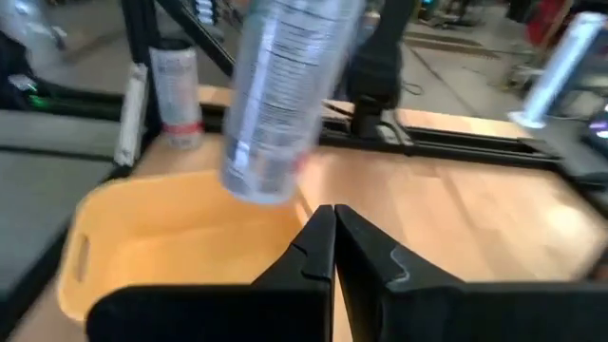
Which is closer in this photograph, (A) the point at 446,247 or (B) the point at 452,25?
(A) the point at 446,247

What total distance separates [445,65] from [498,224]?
421.7 centimetres

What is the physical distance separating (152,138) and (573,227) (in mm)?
663

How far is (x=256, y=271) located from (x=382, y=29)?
36.9cm

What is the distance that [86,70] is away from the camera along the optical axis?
279.6 cm

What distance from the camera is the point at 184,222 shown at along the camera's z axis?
34.9 centimetres

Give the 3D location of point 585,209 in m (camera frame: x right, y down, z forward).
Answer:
(0.450, 0.062, 0.489)

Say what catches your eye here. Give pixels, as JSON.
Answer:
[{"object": "silver can", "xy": [284, 95]}]

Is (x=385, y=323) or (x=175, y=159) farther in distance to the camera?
(x=175, y=159)

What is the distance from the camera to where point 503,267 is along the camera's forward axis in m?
0.38

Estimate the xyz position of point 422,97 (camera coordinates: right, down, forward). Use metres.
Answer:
(1.190, -0.729, 3.077)

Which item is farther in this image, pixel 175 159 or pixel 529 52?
pixel 529 52

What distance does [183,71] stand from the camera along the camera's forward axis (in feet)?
1.39

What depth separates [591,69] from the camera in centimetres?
294.8

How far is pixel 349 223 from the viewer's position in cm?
9.2

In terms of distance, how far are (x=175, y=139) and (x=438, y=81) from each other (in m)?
3.64

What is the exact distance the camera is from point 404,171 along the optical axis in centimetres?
51.8

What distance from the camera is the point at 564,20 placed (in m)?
3.17
